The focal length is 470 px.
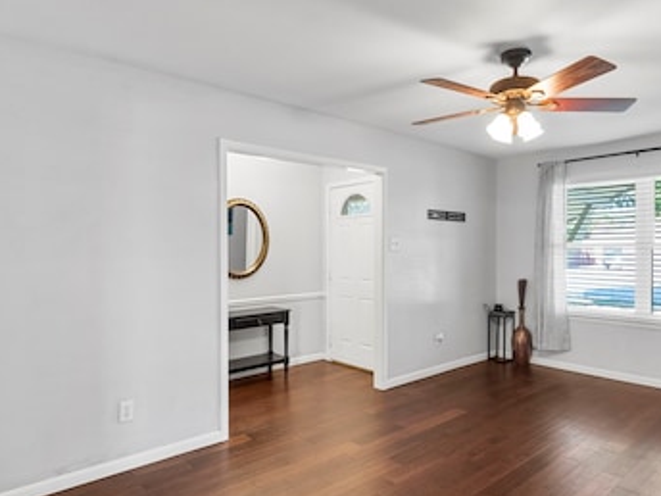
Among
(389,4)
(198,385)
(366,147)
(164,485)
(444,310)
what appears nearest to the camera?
(389,4)

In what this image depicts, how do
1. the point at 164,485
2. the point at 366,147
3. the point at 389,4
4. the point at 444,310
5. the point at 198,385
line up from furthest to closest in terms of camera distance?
the point at 444,310
the point at 366,147
the point at 198,385
the point at 164,485
the point at 389,4

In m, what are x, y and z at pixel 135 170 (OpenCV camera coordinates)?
(-1.22, -0.51, 3.21)

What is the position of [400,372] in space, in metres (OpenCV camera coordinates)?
(0.77, 1.27, 4.77)

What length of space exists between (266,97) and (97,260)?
1666mm

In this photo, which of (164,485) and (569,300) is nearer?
(164,485)

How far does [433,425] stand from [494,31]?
2.84 meters

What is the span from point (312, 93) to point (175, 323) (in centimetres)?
192

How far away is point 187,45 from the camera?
2.80 m

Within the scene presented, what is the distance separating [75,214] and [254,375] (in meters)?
2.94

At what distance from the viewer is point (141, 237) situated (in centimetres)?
324

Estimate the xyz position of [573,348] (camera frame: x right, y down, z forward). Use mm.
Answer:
(2790, 1145, 4965)

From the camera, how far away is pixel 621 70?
2761mm

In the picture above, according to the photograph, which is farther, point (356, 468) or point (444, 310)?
point (444, 310)

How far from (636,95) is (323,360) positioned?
446 cm

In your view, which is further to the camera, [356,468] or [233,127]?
[233,127]

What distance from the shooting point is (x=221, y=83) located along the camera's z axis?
3.44 meters

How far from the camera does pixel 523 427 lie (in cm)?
347

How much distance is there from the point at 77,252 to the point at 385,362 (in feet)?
9.27

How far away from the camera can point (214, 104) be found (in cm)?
350

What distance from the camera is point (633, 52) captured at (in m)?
2.49

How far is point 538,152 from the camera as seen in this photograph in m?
5.30

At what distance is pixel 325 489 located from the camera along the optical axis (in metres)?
2.77
